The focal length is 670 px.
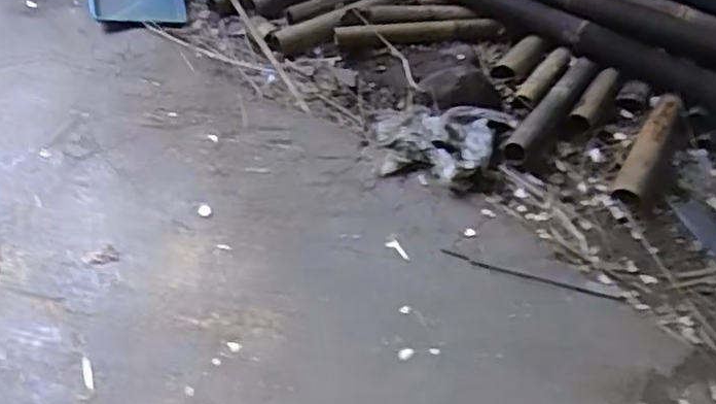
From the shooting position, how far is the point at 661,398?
117.1 cm

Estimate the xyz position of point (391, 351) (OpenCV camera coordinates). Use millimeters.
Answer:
(61, 273, 1231)

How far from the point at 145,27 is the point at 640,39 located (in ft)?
4.416

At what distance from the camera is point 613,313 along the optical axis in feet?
4.270

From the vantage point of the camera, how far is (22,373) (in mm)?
1155

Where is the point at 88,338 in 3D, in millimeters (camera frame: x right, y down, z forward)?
(-485, 246, 1207)

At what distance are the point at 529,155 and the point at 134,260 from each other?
923 millimetres

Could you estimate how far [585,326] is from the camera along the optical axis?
127.4 centimetres

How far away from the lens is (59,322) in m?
1.224

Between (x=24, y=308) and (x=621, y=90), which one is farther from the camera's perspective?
(x=621, y=90)

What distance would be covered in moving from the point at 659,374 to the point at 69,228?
1.166 metres

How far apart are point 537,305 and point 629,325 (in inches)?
6.67

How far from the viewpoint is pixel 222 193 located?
1488mm

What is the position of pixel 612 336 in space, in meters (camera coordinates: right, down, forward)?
(0.470, 0.248, 1.256)

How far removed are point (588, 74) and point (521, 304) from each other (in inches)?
29.49

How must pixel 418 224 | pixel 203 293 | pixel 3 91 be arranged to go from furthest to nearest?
pixel 3 91 > pixel 418 224 > pixel 203 293

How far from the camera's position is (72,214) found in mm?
1391

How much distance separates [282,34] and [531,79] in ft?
2.296

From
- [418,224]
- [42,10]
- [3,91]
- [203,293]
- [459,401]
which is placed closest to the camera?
[459,401]

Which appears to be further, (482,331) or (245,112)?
(245,112)

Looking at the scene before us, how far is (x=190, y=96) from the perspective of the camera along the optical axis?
1709 mm

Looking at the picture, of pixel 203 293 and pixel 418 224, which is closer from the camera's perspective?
pixel 203 293

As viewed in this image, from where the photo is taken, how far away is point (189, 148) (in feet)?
5.241
